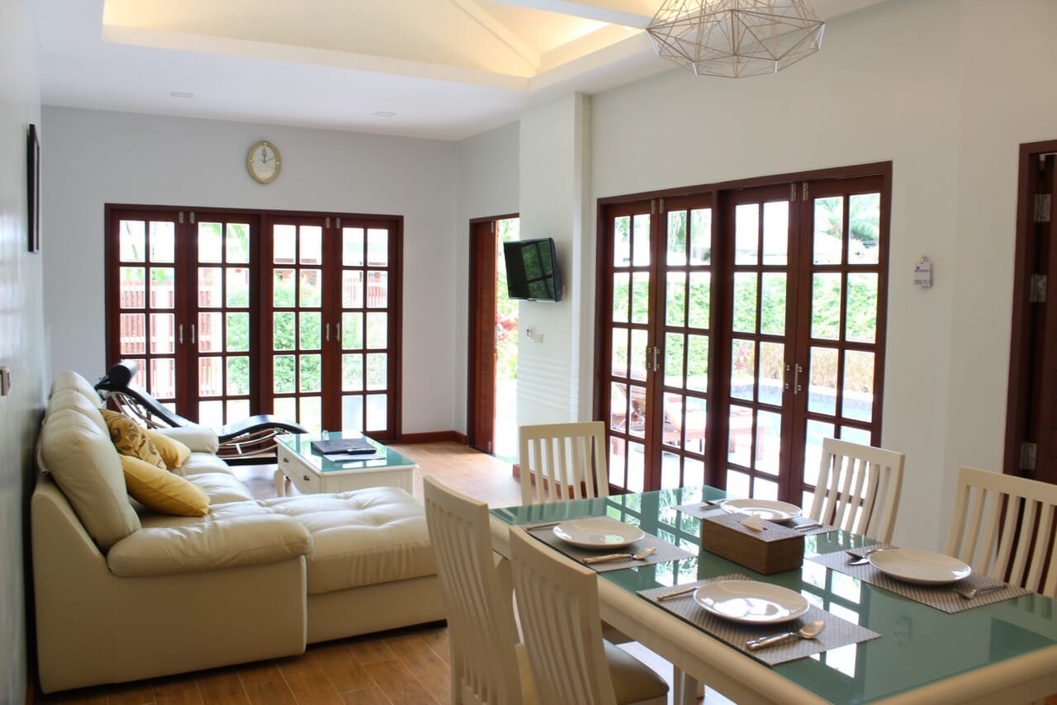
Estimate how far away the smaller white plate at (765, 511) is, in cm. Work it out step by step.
Opposite edges: (720, 506), (801, 513)
True span parallel to the image plane: about 25.5 cm
Span in pixels = sqrt((801 - 720)^2 + (513 - 506)^2) = 81 px
Focal length: about 850 px
Depth = focal length * true span / span in pixels = 850 * 25.5 / 81 = 267.6 cm
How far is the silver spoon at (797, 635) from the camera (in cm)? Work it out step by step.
Opposite edges: (748, 649), (825, 626)
True span parallel to the image plane: about 16.7 cm
Span in pixels = sqrt((825 - 748)^2 + (649 - 626)^2) = 80 px
Depth = focal length * true span / span in pixels = 850 * 16.7 / 80 = 177.4 cm
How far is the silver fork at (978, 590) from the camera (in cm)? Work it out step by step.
Opposite edges: (956, 593), (1008, 586)
True span parallel to the image plane: about 12.5 cm
Span in pixels = sqrt((1008 - 956)^2 + (593 - 586)^2) = 52 px
Depth = focal length * true span / span in pixels = 850 * 12.5 / 52 = 204.3 cm
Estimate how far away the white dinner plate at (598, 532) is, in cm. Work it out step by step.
Opposite edges: (555, 536), (642, 530)
True span parallel to the image plane: about 24.7 cm
Span in pixels = sqrt((642 - 555)^2 + (536 - 530)^2) = 87 px
Depth = focal length * true span / span in pixels = 850 * 24.7 / 87 = 241.3 cm
